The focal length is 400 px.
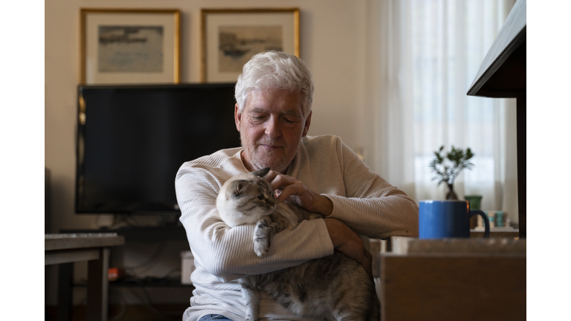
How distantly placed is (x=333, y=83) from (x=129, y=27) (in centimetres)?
165

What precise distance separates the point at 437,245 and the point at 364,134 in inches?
101

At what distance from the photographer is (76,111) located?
3.17 metres

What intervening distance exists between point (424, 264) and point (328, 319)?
0.57 metres

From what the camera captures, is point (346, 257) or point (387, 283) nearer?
point (387, 283)

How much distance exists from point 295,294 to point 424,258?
54 centimetres

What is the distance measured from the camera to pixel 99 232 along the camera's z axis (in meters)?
2.76

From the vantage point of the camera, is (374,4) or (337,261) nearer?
(337,261)

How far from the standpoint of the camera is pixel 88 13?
3.14 m

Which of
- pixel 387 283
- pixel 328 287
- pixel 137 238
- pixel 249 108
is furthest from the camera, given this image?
pixel 137 238

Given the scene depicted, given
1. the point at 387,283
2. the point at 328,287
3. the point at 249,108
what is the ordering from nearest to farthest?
1. the point at 387,283
2. the point at 328,287
3. the point at 249,108

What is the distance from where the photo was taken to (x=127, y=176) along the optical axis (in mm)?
2902

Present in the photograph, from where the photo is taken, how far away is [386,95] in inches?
118

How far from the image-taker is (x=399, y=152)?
295 cm

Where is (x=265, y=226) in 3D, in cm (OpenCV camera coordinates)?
(-4, 15, 91)

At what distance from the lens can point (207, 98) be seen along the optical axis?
2.86 meters

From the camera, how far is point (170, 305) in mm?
3080

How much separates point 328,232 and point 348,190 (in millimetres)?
348

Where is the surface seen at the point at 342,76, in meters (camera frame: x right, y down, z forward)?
(0.44, -0.66, 3.12)

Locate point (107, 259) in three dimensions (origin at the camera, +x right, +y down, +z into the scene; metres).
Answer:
(-0.93, 0.52, 2.09)

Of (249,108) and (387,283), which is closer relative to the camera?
(387,283)

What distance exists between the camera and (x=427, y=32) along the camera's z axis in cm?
297

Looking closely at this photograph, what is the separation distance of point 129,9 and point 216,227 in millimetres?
2762
